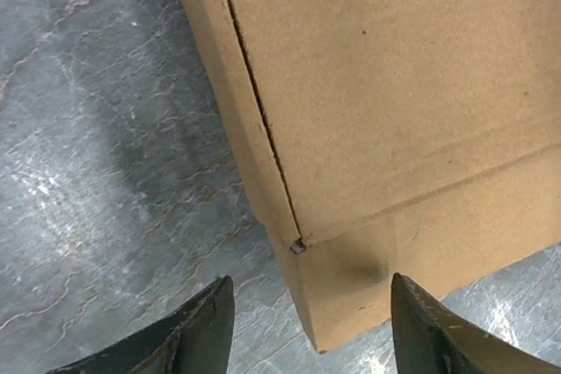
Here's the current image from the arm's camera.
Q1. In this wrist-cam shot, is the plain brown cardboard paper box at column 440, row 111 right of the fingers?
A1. Yep.

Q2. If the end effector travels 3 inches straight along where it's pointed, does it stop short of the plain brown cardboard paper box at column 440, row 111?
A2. Nope.

